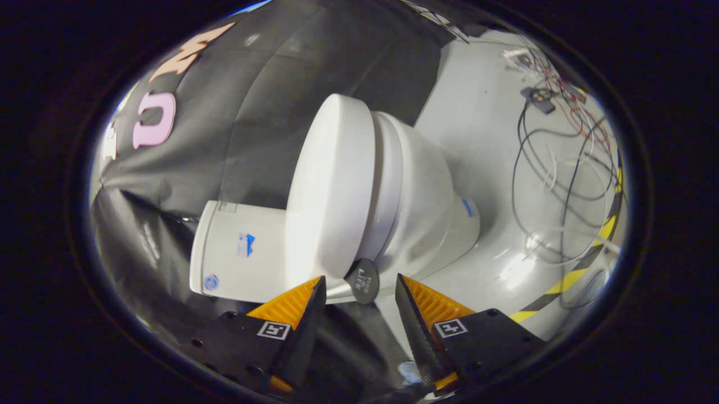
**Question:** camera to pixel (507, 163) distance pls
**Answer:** Roughly 34.9cm.

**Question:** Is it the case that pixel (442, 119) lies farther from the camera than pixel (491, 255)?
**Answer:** Yes.

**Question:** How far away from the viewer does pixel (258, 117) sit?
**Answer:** The depth is 46.6cm.

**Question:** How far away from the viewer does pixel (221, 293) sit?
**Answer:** It's 29.3cm away.

